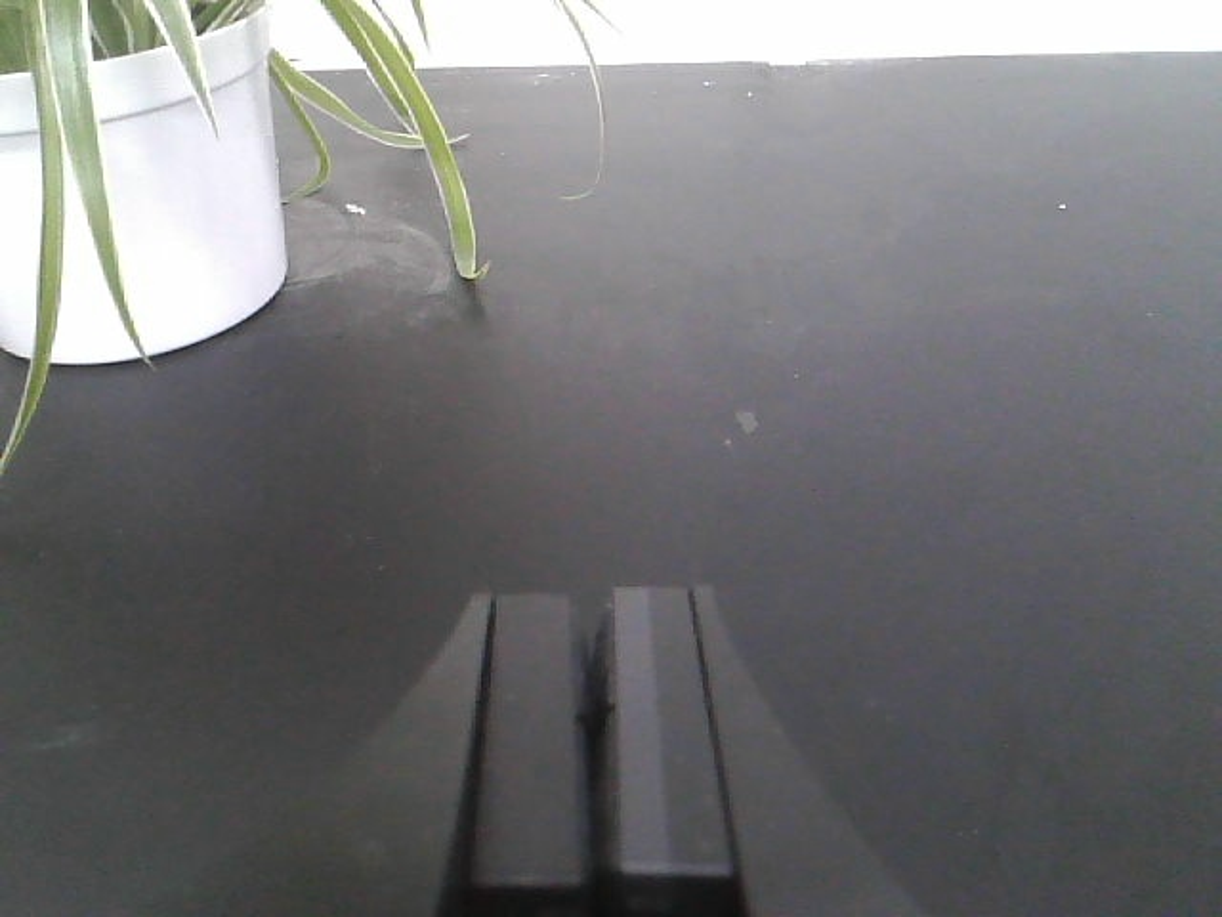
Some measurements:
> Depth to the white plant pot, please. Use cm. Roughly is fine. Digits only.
40
